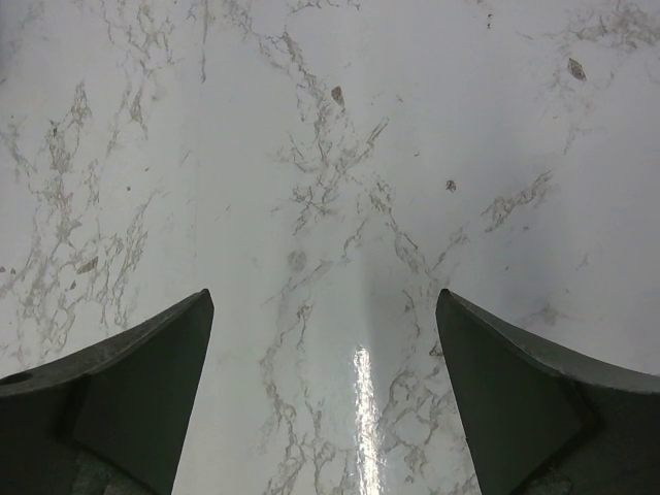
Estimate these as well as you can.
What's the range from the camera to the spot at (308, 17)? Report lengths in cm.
27.4 cm
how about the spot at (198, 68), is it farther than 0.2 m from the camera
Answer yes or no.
yes
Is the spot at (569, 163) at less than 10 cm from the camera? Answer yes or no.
no
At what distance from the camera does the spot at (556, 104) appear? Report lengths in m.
0.195 m
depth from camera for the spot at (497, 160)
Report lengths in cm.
20.2 cm
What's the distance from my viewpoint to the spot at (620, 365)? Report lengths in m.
0.165 m
